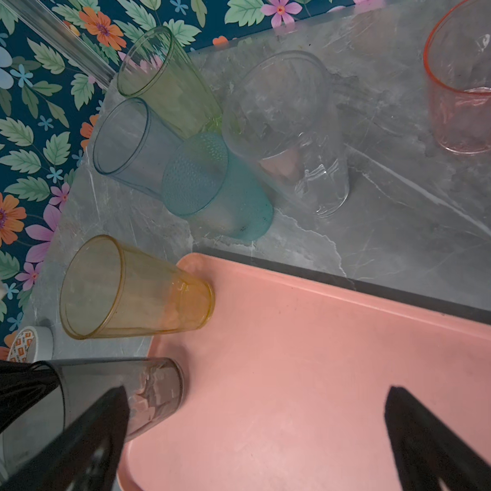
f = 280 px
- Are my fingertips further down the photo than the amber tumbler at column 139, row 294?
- yes
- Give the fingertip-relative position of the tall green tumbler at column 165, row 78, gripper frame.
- left: 8.7 cm; up: 9.8 cm; forward: 27.2 cm
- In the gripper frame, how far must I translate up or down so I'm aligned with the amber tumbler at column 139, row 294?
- down: 5.6 cm
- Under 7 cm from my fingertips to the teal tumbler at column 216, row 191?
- no
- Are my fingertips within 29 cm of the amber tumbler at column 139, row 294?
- yes
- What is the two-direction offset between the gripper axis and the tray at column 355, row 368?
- right: 9.3 cm; down: 12.1 cm
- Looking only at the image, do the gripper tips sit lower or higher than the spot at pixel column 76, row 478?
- higher
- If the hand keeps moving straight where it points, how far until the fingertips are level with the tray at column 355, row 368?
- 11.4 cm
